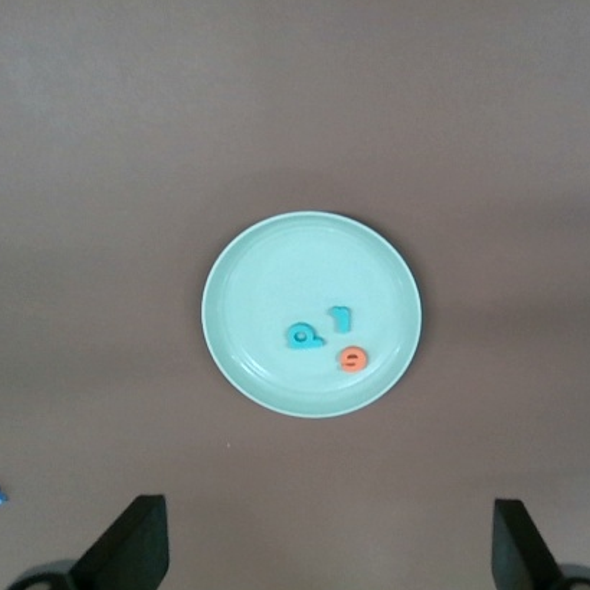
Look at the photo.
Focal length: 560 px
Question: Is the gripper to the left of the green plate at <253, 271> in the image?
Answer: no

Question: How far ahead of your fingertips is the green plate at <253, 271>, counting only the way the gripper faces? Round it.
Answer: 36 centimeters

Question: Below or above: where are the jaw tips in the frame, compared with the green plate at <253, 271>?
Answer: below

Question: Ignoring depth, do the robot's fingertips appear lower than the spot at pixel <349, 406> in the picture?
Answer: yes

